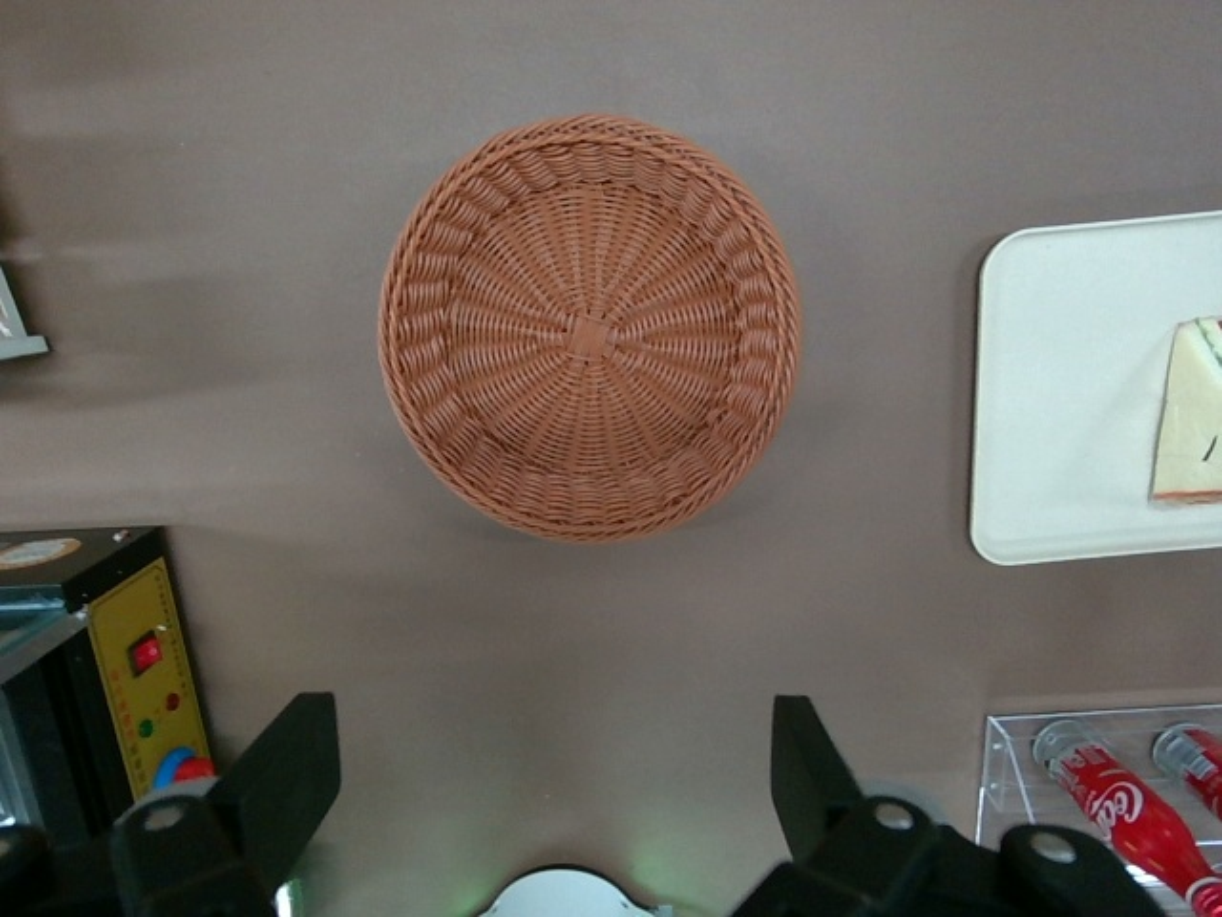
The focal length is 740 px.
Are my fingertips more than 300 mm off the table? yep
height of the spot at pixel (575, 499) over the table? 29 mm
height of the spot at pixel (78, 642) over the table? 118 mm
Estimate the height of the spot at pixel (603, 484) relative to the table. 21 mm
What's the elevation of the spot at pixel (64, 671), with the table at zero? 129 mm
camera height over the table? 575 mm
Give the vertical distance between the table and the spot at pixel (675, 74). 0 mm
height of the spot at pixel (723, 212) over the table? 47 mm
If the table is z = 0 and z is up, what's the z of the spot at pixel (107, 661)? 101 mm
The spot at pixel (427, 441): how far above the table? 51 mm
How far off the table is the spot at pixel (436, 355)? 23 mm
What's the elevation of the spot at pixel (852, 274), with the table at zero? 0 mm
